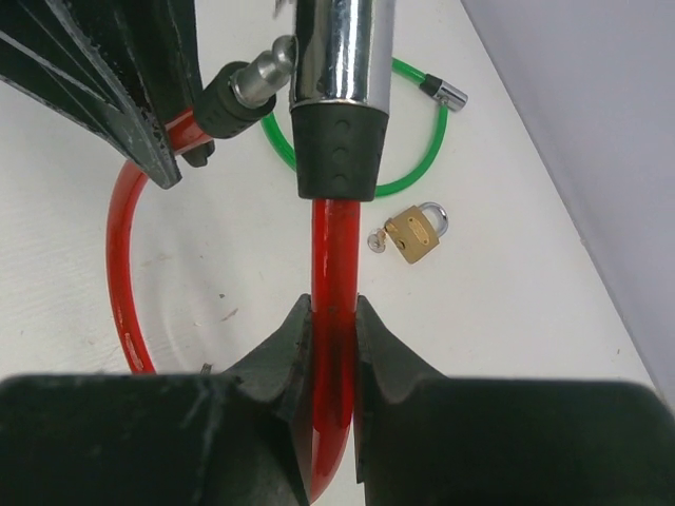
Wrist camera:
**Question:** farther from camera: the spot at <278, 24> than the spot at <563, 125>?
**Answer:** Nope

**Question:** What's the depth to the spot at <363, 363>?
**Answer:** About 0.087 m

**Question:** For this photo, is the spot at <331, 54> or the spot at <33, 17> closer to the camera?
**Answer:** The spot at <331, 54>

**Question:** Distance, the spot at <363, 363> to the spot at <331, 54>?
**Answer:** About 0.070 m

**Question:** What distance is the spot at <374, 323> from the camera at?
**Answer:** About 0.114 m

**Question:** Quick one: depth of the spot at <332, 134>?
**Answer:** About 0.095 m

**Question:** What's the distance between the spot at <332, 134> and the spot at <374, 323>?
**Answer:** About 0.051 m

